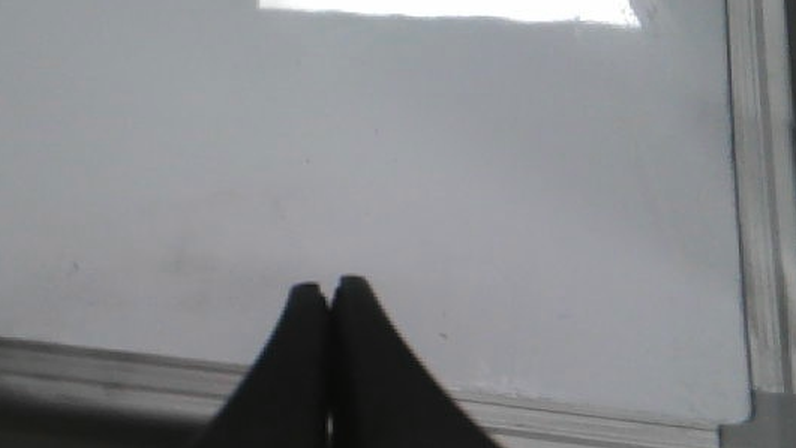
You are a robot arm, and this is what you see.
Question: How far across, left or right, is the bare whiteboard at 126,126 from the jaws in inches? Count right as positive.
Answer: -2.9

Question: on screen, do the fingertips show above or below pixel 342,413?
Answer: above

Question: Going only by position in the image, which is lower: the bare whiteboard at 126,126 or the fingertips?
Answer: the fingertips

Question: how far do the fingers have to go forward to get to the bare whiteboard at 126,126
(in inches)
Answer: 6.0

